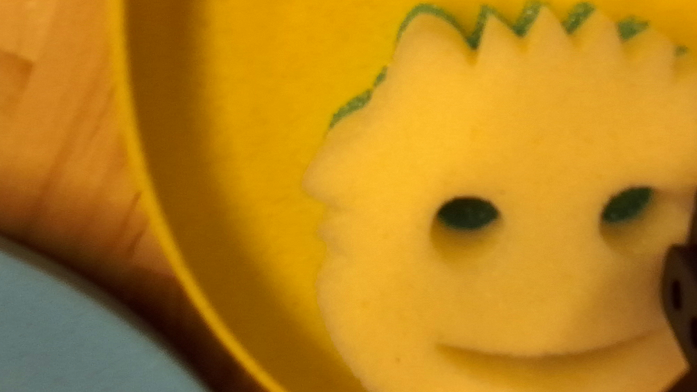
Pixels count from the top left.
I need the actual distance from the sponge at column 531, row 284 to point column 427, row 138, not the on-screen one. (in centimeters) Use a full sentence. Answer: The real-world distance between the sponge at column 531, row 284 and point column 427, row 138 is approximately 3.9 cm.
I need the actual distance from point column 341, row 375 to point column 183, row 348, not the on-screen one. (in centimeters) Use a full sentence. Answer: The real-world distance between point column 341, row 375 and point column 183, row 348 is approximately 4.3 cm.
I need the actual distance from point column 19, row 182 to point column 238, row 386, not the on-screen one. (in centimeters) Use a full sentence. Answer: The real-world distance between point column 19, row 182 and point column 238, row 386 is approximately 7.7 cm.
I need the actual distance from point column 122, row 311 to point column 32, row 230, not the on-screen one. (in centimeters) Use a full sentence. Answer: The real-world distance between point column 122, row 311 and point column 32, row 230 is approximately 3.1 cm.
Looking at this photo, what's the depth of the sponge at column 531, row 284, in centimeters? Use a full sentence. Answer: The estimated depth of the sponge at column 531, row 284 from the camera is 15.3 cm.
Check which of point column 427, row 138 and point column 122, row 311 is farther from the camera. Use a full sentence. Answer: Given point column 427, row 138 and point column 122, row 311, the farther one from the lens is point column 122, row 311.
From this vantage point, how far off is point column 183, row 348, in centimeters? Use a full sentence. Answer: From the lens, point column 183, row 348 is about 20.4 cm away.
